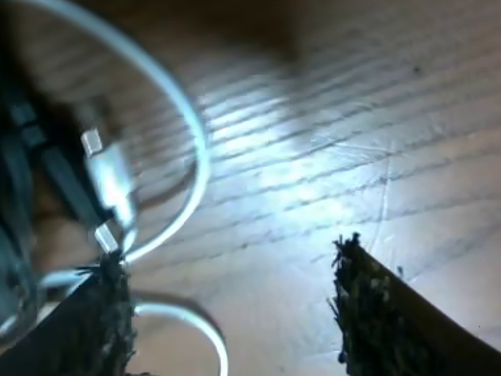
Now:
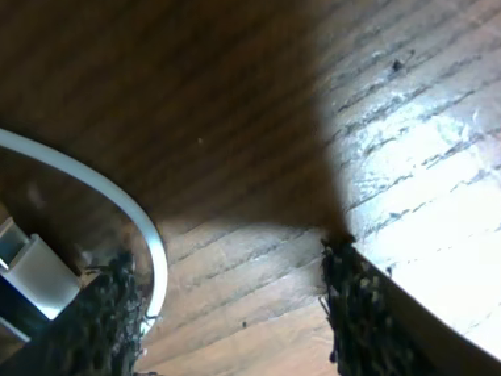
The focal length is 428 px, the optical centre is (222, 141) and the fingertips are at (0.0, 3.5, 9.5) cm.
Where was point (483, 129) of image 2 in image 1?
[458, 130]
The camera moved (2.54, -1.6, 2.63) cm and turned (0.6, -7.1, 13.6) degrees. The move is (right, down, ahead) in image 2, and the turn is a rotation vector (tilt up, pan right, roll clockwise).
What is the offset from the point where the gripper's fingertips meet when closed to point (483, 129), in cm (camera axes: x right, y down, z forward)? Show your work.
Match in image 1: (458, 130)
Lens distortion: small
Without the rotation = (458, 130) rotated by (-0.6, 7.1, -13.6) degrees = (522, 68)
Disparity in y = 68 - 129 = -61 px
Pixels from centre = 68 - 141 = -73 px
Depth = (focal length * move down - pixels from centre * move ahead) / disparity = (428 * (-1.6) - (-73) * 2.63) / (-61) = (-684.8 - (-191.99)) / (-61) = -492.81 / (-61) = 8.1 cm
Right of the camera = (x - centre x) * depth / focal length = (483 - 222) * 8.1 / 428 = 4.9 cm
Down from the camera = (y - centre y) * depth / focal length = (129 - 141) * 8.1 / 428 = -0.2 cm
From the fingertips = (right, down, depth) - fingertips = (4.9, -0.2, 8.1) - (0.0, 3.5, 9.5) = (4.9, -3.7, -1.4) cm
Is that point where the fingertips would close? no
